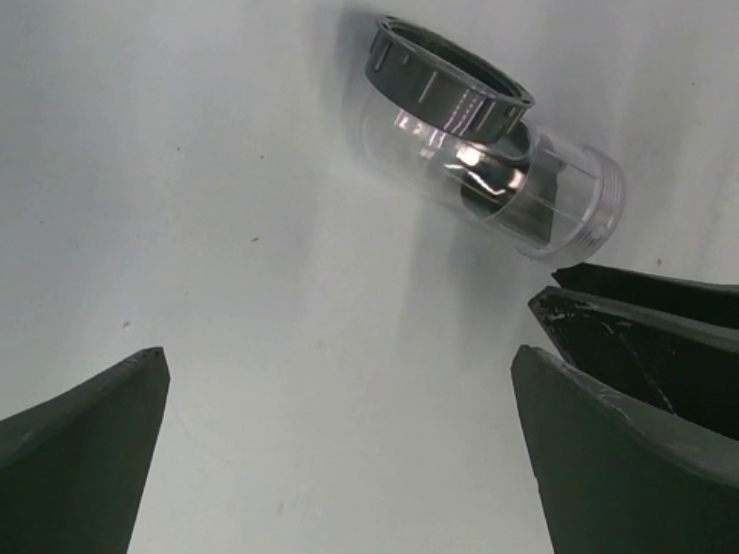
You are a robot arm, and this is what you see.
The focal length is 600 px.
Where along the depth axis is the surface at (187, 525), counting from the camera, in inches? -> 9.6 in from the camera.
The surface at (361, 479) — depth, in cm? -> Close to 28.7 cm.
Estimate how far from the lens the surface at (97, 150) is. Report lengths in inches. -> 8.2 in, roughly.
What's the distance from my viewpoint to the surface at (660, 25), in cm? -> The surface at (660, 25) sits about 33.5 cm away.
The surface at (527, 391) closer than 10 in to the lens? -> yes
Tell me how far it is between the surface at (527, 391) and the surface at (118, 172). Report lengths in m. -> I get 0.158 m.
